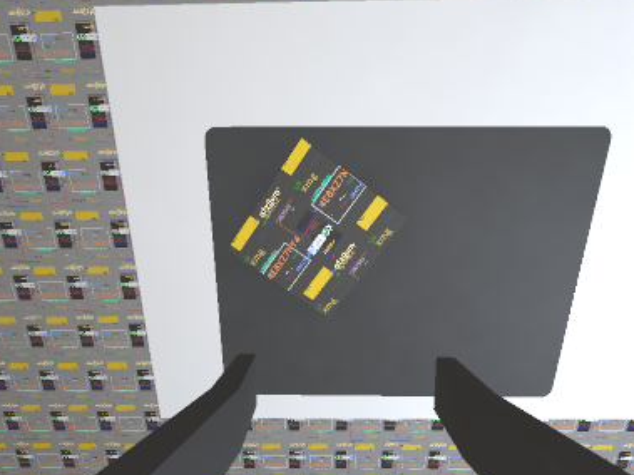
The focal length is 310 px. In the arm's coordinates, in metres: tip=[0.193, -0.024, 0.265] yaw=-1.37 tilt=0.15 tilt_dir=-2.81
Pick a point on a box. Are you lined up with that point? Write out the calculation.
Box: at (317, 229)
Spot straight below the gripper: (324, 239)
Error right in the picture ≈ -0.009 m
Error up in the picture ≈ 0.011 m
Picture right, in the arm's axes = (cos(yaw), sin(yaw)) = (cos(-1.37), sin(-1.37)) = (0.199, -0.980)
Picture up, in the arm's axes = (-sin(yaw), cos(yaw)) = (0.980, 0.199)
Move = error right * picture right + error up * picture up = -0.009 * (0.199, -0.980) + 0.011 * (0.980, 0.199) = (0.009, 0.011) m
Target = tip + move = (0.193, -0.024) + (0.009, 0.011) = (0.202, -0.013) m
Distance to move = sqrt(0.009^2 + 0.011^2) = 0.014 m
Lined up (within 0.02 m)? 0.014 < 0.02, so yes
